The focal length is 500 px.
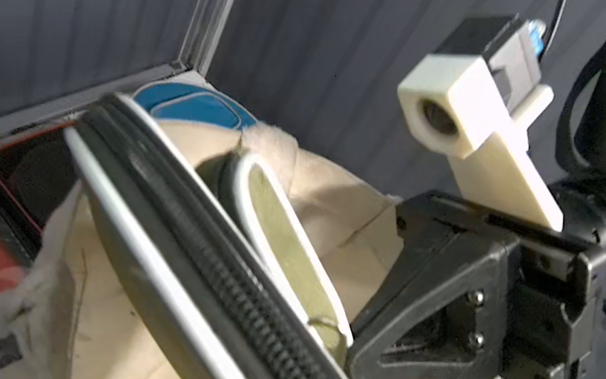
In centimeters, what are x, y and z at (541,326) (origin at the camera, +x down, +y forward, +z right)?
(5.7, 21.7, 10.5)

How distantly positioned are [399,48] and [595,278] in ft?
1.88

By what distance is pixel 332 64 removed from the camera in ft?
2.60

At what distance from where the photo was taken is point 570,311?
20.9cm

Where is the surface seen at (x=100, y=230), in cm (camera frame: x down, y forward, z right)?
(0.8, 9.9, -4.1)

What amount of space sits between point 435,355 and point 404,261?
43 millimetres

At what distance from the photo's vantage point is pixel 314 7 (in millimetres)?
776

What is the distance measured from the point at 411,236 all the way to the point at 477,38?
0.303ft

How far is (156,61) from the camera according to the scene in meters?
0.83

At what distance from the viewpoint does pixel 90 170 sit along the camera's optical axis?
0.319 feet

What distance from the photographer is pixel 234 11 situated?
850mm

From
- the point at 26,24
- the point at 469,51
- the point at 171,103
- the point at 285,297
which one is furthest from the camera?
the point at 171,103

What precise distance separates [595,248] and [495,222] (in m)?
0.04

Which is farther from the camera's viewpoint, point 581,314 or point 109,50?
point 109,50

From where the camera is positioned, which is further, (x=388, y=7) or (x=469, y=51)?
(x=388, y=7)

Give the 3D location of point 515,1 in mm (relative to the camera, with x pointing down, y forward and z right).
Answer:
(-214, 641, 261)

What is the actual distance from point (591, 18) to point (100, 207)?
66.5cm

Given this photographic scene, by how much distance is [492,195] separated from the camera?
0.23m

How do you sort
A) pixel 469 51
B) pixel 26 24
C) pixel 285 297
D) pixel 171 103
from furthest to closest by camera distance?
1. pixel 171 103
2. pixel 26 24
3. pixel 469 51
4. pixel 285 297

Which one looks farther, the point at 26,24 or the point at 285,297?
the point at 26,24

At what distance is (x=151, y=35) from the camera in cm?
77.3

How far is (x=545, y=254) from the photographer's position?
0.691 ft
